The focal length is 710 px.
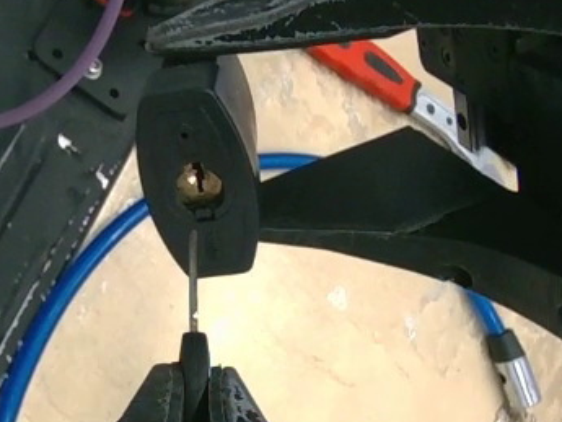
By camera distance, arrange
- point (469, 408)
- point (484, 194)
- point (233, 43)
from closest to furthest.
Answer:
1. point (233, 43)
2. point (484, 194)
3. point (469, 408)

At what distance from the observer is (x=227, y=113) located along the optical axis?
175 mm

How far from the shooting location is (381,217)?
205 mm

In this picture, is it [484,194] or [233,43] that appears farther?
[484,194]

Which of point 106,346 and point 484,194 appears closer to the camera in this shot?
point 484,194

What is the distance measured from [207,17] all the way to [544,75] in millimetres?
86

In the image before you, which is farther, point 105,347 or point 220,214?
point 105,347

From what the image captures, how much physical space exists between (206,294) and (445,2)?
0.32 m

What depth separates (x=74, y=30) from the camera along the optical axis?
0.42 m

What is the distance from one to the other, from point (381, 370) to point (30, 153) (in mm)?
289

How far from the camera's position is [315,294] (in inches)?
19.52

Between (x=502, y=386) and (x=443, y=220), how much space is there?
1.409 feet

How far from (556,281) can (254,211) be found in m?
0.08

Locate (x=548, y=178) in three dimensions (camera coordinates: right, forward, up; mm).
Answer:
(67, 188, 8)

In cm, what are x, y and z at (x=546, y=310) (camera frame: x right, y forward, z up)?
(6.5, 18.0, -2.5)

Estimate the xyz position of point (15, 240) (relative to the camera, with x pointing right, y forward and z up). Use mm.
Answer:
(-150, 385, -16)

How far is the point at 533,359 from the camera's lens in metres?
0.61

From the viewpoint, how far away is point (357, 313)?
51.4 centimetres

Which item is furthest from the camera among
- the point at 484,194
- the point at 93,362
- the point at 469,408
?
the point at 469,408

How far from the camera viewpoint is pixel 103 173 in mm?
423

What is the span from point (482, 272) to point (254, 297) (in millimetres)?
291

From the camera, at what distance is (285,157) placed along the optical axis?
495mm

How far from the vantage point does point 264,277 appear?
0.47 meters
